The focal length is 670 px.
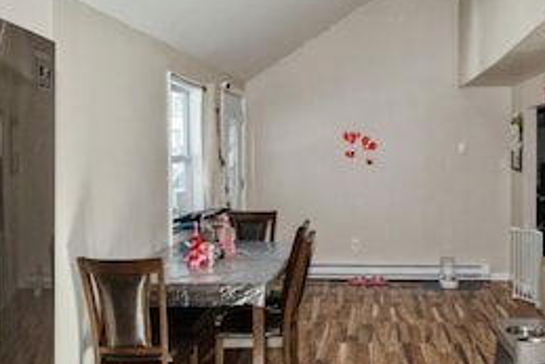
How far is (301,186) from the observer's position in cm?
789

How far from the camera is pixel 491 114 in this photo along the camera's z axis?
7.45 m

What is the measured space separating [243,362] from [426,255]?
11.6 ft

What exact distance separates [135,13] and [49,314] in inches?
101

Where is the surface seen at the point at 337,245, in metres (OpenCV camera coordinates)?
(0.79, 0.73, 7.85)

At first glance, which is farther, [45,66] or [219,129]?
[219,129]

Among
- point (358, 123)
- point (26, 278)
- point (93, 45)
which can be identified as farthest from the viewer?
point (358, 123)

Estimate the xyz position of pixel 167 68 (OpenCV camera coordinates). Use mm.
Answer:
(-717, -811, 4805)

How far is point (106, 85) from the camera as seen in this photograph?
374cm

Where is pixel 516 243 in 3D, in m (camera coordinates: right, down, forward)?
(2.59, 0.65, 6.82)

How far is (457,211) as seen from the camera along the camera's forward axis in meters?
7.59

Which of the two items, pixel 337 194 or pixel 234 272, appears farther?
pixel 337 194

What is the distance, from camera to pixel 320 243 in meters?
7.88

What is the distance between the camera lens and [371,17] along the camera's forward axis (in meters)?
7.64

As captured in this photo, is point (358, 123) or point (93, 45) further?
point (358, 123)

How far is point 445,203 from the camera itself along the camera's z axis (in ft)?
25.0

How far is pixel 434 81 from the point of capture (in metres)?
7.55

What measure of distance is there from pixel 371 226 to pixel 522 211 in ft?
5.91

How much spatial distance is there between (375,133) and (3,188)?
6.50 m

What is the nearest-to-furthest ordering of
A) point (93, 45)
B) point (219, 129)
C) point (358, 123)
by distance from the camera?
point (93, 45) → point (219, 129) → point (358, 123)

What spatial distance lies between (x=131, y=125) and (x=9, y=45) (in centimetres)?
265

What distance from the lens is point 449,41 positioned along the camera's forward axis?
751cm

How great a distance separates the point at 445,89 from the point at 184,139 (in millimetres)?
3345
